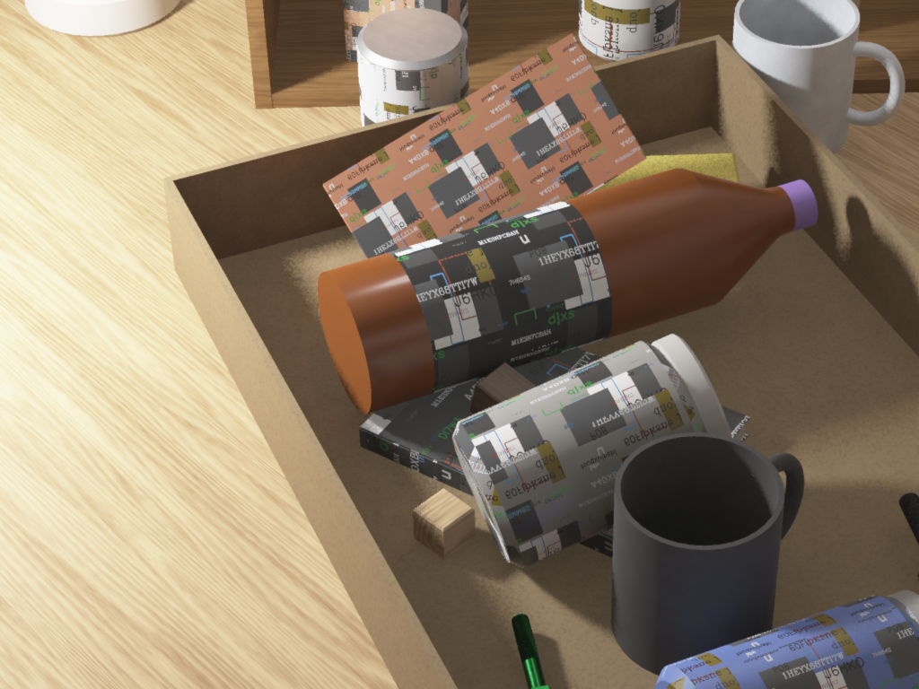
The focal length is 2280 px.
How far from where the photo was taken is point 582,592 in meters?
1.27

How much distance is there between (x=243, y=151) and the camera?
5.283 feet

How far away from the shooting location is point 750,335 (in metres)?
1.44

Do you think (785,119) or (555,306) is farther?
(785,119)

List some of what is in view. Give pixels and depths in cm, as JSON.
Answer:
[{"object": "jar", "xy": [579, 443], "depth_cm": 123.3}, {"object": "mug", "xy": [697, 508], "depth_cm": 125.5}]

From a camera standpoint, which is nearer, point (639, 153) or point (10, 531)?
point (10, 531)

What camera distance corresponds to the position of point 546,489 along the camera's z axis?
123.0 cm

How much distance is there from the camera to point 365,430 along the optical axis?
1.36 m

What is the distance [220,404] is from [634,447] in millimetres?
296

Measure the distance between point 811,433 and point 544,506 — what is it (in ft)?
0.71

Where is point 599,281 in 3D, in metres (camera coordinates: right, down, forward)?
(0.082, -0.037, 1.351)

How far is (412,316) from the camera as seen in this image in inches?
51.90

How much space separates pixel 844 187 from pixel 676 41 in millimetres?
264

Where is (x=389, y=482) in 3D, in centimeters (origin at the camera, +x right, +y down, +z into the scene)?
(-4.1, 8.1, 134.4)

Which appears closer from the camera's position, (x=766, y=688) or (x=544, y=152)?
(x=766, y=688)

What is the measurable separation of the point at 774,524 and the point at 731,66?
477 millimetres

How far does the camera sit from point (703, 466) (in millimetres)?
1234

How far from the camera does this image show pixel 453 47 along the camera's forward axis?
1505 millimetres
